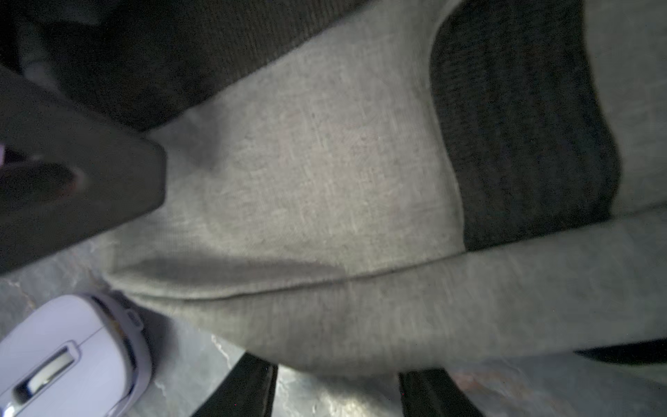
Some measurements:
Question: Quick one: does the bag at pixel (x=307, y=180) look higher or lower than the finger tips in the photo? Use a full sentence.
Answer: The bag at pixel (x=307, y=180) is higher in the photo.

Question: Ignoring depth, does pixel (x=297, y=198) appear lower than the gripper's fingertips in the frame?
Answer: No.

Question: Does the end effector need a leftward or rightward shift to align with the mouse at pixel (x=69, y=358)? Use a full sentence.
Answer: The mouse at pixel (x=69, y=358) lies to the gripper's left.

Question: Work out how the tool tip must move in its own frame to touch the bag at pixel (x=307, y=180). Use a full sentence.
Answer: The TCP reaches the bag at pixel (x=307, y=180) after a tool-frame translation of 9 mm to the left, 60 mm up and 11 mm forward.

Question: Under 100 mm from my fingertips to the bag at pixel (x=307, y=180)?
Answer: yes

